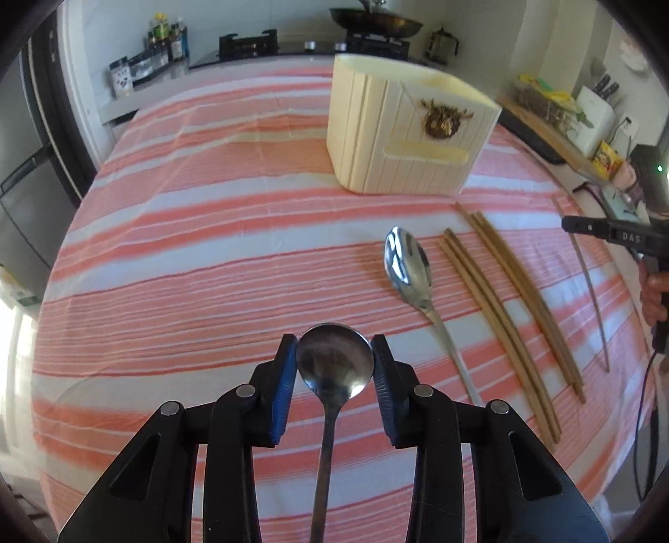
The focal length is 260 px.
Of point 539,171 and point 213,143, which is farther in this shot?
point 539,171

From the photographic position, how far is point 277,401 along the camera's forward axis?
7.2cm

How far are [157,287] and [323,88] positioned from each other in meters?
0.489

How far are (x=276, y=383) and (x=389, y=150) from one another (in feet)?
0.700

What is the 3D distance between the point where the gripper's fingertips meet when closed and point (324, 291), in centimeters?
6.4

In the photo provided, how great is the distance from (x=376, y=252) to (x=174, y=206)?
20.5 centimetres

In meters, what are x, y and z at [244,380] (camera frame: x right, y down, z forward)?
(-0.056, 0.067, 0.149)

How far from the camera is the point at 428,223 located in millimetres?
241

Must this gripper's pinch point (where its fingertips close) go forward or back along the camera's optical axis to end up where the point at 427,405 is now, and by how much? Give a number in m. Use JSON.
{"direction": "back", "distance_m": 0.064}

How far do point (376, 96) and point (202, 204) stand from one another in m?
0.187

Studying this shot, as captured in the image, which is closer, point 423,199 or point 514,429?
point 514,429

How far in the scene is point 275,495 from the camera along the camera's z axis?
0.362ft

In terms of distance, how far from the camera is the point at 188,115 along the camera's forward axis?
0.350 metres

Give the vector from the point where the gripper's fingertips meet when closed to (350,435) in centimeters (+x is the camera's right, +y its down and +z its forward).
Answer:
(1.1, 6.3, 0.7)

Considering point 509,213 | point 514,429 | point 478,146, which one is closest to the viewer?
point 514,429

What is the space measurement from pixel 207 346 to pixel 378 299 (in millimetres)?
128

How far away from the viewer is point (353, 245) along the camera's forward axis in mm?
215

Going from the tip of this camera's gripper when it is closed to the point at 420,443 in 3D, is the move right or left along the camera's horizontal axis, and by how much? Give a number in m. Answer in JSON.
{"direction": "right", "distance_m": 0.025}

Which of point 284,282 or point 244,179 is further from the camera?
point 244,179

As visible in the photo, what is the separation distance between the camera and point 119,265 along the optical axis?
181 millimetres

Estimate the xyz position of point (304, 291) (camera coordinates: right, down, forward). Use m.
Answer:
(-0.021, 0.011, 0.189)

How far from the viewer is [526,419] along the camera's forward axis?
0.459ft

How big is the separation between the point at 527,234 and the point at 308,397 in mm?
313

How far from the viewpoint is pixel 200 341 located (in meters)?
0.159

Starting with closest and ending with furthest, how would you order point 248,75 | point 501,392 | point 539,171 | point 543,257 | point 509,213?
1. point 501,392
2. point 543,257
3. point 509,213
4. point 539,171
5. point 248,75

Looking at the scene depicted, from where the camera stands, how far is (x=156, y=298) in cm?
17.1

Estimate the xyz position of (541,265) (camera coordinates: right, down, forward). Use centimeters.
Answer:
(24.8, -1.3, 23.3)
